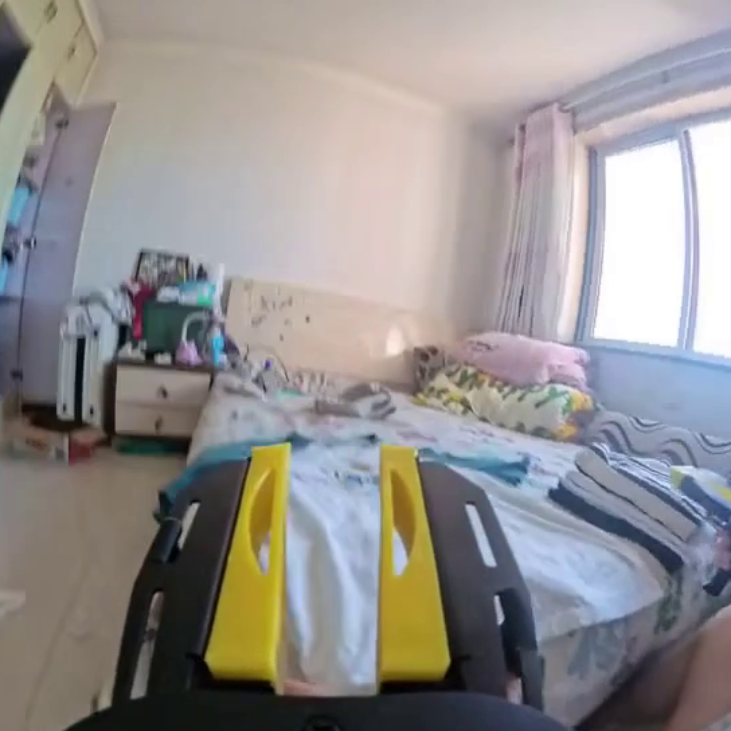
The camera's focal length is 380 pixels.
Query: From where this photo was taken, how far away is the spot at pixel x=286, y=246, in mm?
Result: 2453
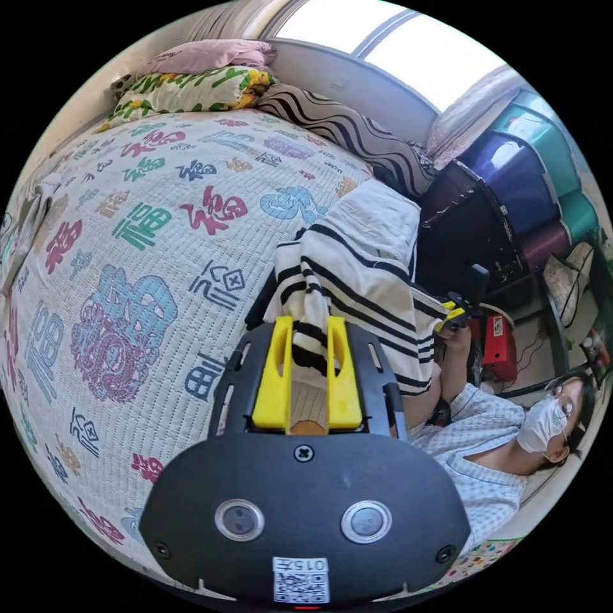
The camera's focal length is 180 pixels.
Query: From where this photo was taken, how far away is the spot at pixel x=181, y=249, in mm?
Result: 219
